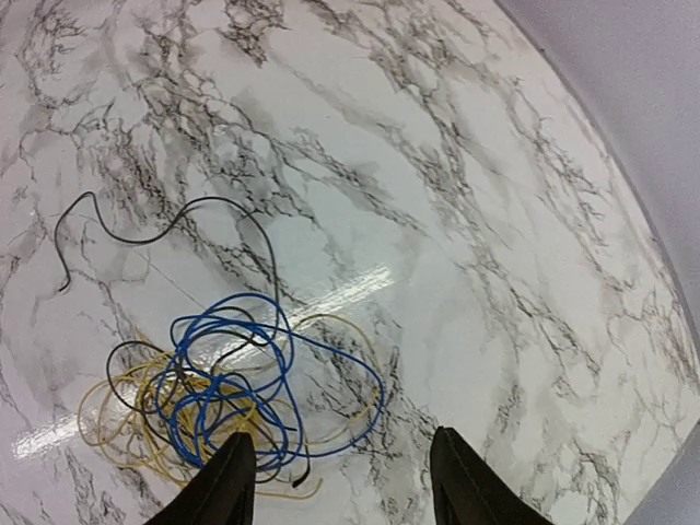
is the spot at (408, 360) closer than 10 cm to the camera no
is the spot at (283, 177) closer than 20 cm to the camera no
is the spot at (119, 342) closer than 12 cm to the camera no
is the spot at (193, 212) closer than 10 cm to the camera no
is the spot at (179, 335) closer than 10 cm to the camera no
